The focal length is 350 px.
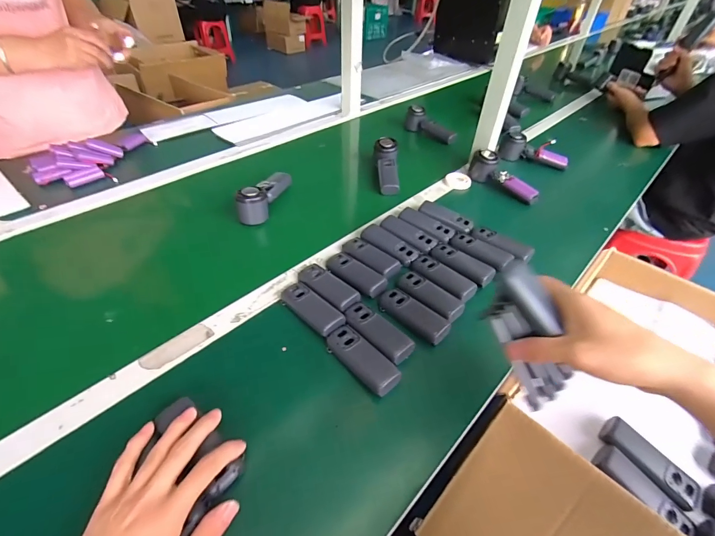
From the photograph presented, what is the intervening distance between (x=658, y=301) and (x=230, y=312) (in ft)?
2.361

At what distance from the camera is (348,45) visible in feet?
2.987

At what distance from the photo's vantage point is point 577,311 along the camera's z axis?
1.022 ft

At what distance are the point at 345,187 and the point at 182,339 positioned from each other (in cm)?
83.1

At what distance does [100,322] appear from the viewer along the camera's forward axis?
1.117m

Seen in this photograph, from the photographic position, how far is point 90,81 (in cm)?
84.1

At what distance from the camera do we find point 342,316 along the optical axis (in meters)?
0.475

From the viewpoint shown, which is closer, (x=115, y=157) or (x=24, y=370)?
(x=115, y=157)

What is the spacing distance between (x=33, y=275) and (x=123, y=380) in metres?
0.750

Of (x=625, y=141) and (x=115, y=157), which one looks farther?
(x=625, y=141)

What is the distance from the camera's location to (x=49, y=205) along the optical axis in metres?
0.671

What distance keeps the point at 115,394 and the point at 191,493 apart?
0.174 meters

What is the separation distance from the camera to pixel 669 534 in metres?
0.332

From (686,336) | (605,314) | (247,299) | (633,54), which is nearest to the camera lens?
(605,314)

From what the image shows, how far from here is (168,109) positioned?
1.166 metres

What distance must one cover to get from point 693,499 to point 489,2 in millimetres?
1614

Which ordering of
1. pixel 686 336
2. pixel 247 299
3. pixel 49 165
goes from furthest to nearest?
pixel 49 165 → pixel 686 336 → pixel 247 299

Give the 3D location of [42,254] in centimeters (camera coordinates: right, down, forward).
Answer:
(-80.8, -3.4, 89.1)

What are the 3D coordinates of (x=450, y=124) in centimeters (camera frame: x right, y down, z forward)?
(32.7, -50.7, 122.6)

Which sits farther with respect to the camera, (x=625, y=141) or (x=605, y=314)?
(x=625, y=141)

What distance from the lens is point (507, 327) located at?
0.354 metres

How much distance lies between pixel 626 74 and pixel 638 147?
0.480 m

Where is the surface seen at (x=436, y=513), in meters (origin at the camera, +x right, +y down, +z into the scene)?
(0.097, 0.302, 0.427)
